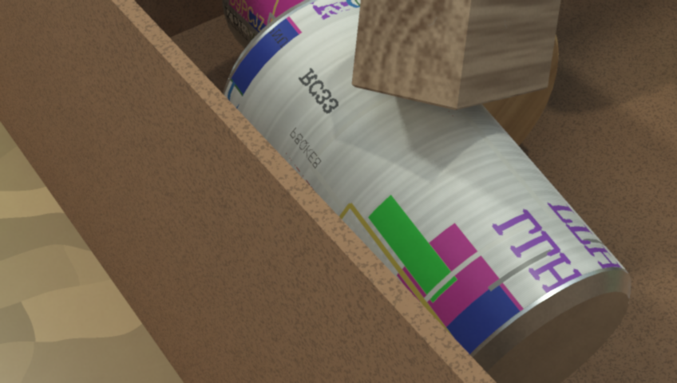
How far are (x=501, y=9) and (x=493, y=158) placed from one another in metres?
0.040

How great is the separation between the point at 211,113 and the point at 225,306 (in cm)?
7.7

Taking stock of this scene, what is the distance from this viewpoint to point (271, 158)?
0.234 metres

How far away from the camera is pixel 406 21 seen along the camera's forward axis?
1.026ft

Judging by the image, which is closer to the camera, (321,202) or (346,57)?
(321,202)

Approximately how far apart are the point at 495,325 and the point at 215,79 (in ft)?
0.813

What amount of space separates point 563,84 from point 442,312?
0.213m

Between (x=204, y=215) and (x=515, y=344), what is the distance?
0.275 feet

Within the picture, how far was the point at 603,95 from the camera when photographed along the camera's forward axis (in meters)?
0.494

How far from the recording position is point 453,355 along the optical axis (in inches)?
7.76

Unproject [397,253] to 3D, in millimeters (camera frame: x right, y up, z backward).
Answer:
(16, -16, -321)

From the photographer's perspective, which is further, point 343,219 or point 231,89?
point 231,89

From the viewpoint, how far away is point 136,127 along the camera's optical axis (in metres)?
0.309

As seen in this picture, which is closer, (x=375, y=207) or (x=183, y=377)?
(x=375, y=207)

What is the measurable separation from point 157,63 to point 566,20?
302mm

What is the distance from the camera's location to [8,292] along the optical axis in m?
0.446

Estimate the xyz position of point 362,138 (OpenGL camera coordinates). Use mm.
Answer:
(7, 14, -333)

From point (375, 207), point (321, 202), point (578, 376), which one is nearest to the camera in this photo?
point (321, 202)

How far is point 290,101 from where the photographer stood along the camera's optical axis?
0.346 metres

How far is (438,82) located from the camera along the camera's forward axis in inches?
12.22

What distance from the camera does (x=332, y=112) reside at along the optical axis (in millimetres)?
339

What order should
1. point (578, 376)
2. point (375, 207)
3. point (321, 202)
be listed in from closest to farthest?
point (321, 202), point (375, 207), point (578, 376)

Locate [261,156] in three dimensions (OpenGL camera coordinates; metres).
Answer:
(-0.015, 0.007, -0.234)
